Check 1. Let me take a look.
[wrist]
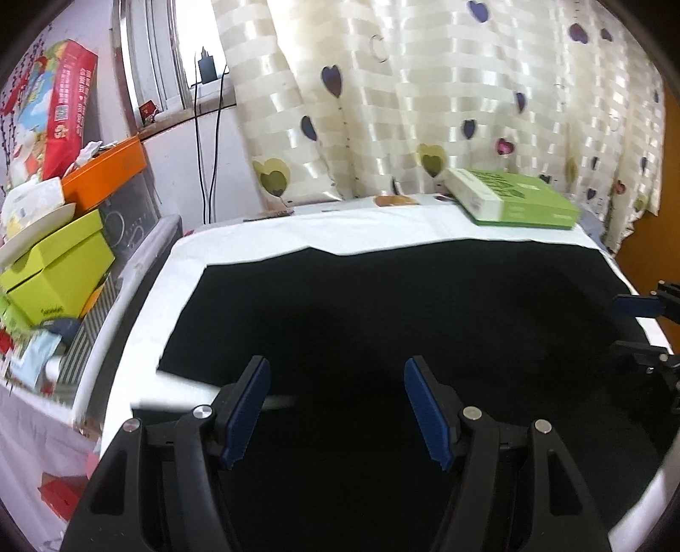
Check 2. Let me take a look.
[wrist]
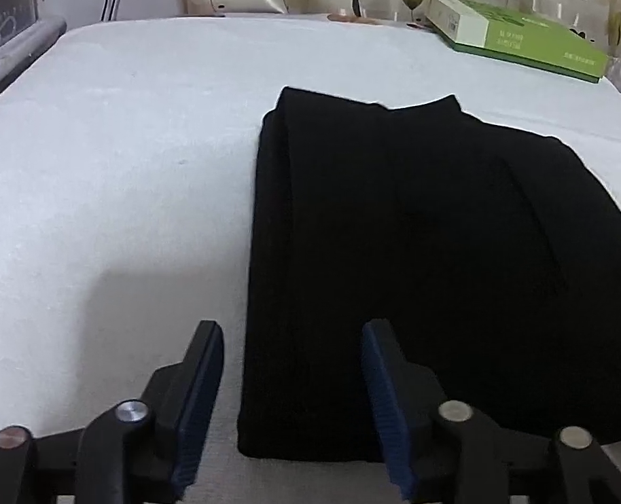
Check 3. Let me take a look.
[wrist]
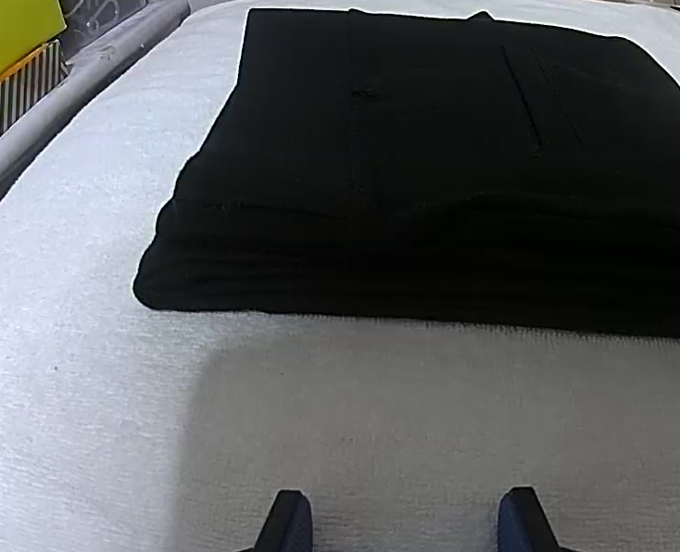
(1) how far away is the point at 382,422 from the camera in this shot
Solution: 137 millimeters.
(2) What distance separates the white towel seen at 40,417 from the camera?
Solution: 151 millimeters.
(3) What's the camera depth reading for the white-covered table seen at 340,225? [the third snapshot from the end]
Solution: 356 millimeters.
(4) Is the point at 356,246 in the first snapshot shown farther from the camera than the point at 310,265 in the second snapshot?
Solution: Yes.
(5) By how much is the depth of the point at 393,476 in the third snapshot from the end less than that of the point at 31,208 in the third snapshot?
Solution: 112 millimeters.
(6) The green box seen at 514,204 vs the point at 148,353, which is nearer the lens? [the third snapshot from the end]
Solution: The point at 148,353.
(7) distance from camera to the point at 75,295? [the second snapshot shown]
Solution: 160 millimeters.
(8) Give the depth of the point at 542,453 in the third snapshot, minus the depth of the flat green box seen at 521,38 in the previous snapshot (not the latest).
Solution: -284 millimeters.
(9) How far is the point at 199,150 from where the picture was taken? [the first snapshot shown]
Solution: 417 millimeters.
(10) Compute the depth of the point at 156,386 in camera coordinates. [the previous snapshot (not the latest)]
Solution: 87 millimeters.
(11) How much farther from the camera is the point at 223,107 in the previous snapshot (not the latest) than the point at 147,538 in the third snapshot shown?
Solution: 158 millimeters.
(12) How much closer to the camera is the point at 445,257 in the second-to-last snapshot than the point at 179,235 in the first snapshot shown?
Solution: 353 millimeters.
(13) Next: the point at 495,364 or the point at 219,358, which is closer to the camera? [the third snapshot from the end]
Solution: The point at 495,364.
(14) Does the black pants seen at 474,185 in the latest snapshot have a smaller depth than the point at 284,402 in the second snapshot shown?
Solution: No.
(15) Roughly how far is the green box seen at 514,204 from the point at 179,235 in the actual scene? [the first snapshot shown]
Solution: 662 millimeters.
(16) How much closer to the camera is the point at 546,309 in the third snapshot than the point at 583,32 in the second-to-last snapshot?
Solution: 440 millimeters.
